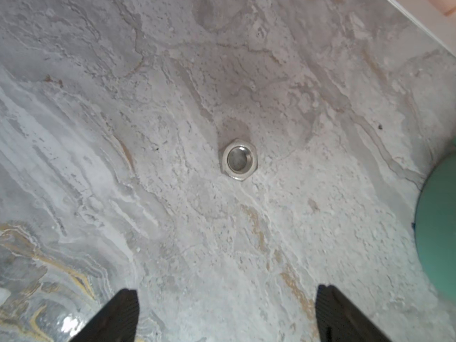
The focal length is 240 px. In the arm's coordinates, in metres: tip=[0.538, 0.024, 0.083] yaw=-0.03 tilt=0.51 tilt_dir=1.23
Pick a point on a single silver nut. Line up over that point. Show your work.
Single silver nut: pixel (239, 160)
Where the gripper would land: (211, 241)
Gap right in the image ≈ 0.019 m
Gap up in the image ≈ 0.051 m
Image right, in the arm's axes = (cos(yaw), sin(yaw)) = (cos(-0.03), sin(-0.03)) = (1.000, -0.030)
Image up, in the arm's axes = (-sin(yaw), cos(yaw)) = (0.030, 1.000)
Move = gap right · image right + gap up · image up = 0.019 · (1.000, -0.030) + 0.051 · (0.030, 1.000) = (0.021, 0.050) m
Target = tip + move = (0.538, 0.024) + (0.021, 0.050) = (0.559, 0.074) m
Distance to move = √(0.021² + 0.050²) = 0.054 m
Lined up already (within 0.02 m)? 0.054 ≥ 0.02, so no
